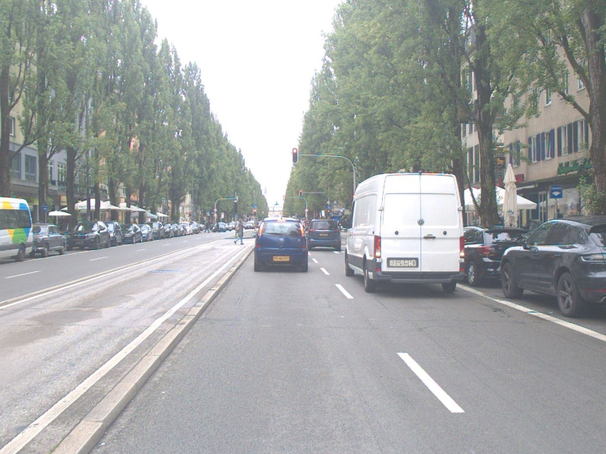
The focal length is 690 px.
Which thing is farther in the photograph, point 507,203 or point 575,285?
point 507,203

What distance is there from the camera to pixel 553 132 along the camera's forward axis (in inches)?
1628

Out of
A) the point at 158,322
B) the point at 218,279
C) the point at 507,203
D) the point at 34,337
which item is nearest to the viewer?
the point at 34,337

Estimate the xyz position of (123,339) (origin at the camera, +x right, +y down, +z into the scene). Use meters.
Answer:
(-2.16, 1.29, 8.31)

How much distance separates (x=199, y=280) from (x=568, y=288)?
8684mm

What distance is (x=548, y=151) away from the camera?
42.8 m

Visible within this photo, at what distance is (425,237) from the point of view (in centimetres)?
1434

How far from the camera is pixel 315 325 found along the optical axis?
10.3 meters

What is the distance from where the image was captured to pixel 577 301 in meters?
11.3

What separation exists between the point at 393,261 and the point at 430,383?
25.2ft

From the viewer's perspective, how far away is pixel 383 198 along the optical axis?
14.4m

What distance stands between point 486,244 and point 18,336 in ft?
37.3

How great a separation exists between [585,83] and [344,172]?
56.1 meters

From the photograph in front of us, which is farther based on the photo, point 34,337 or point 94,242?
point 94,242

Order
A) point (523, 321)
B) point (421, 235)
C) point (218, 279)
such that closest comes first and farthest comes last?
point (523, 321) < point (421, 235) < point (218, 279)

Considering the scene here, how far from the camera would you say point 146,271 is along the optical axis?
19.3 m

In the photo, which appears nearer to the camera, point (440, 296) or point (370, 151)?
point (440, 296)

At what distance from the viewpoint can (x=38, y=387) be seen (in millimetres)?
5931

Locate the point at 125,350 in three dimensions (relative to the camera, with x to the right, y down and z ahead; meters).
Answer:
(-1.95, 1.29, 7.56)

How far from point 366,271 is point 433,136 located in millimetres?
24227

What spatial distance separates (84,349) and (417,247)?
27.2 ft

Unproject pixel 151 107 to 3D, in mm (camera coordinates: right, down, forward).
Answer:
(-16980, -12779, 76708)

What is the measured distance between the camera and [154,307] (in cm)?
1135
